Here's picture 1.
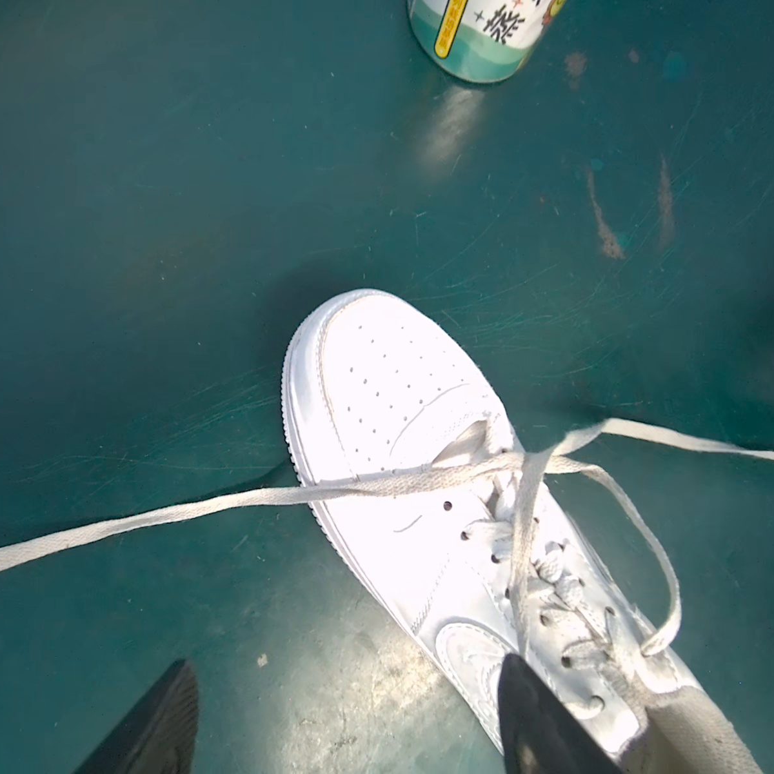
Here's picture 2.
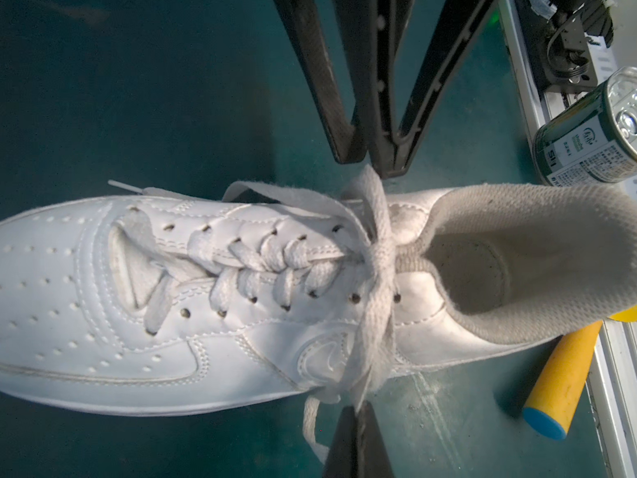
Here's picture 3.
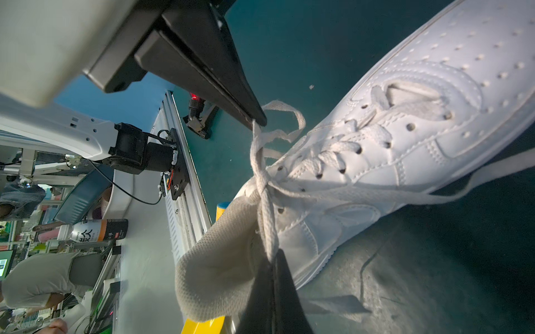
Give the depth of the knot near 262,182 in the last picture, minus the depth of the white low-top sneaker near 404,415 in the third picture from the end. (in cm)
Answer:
-7.8 centimeters
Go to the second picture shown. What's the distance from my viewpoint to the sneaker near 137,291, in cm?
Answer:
9.8 centimeters
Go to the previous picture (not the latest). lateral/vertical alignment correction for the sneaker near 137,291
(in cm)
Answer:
left 7.6 centimeters and up 3.3 centimeters
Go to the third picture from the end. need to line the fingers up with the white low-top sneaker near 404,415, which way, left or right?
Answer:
right
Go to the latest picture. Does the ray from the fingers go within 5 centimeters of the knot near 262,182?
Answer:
yes
